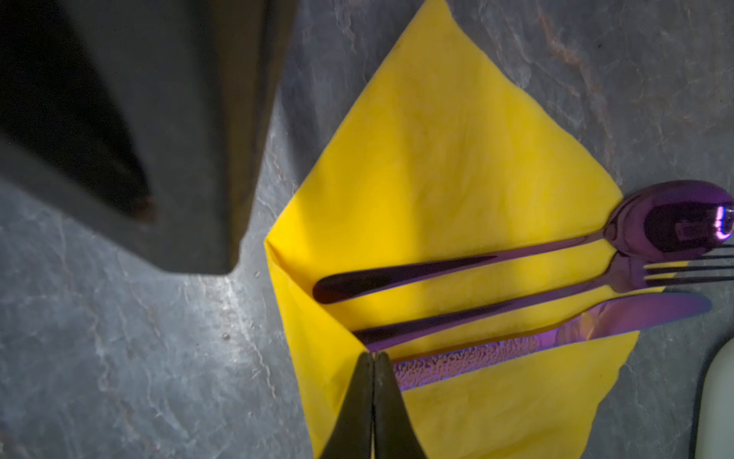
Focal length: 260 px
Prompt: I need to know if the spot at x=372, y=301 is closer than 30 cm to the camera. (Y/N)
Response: Y.

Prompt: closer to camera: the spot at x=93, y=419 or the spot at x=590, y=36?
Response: The spot at x=93, y=419.

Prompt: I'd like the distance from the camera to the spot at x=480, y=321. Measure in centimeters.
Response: 13.0 cm.

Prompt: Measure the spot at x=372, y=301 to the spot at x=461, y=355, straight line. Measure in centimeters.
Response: 5.2 cm.

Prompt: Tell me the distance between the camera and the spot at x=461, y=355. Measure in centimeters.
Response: 12.6 cm.

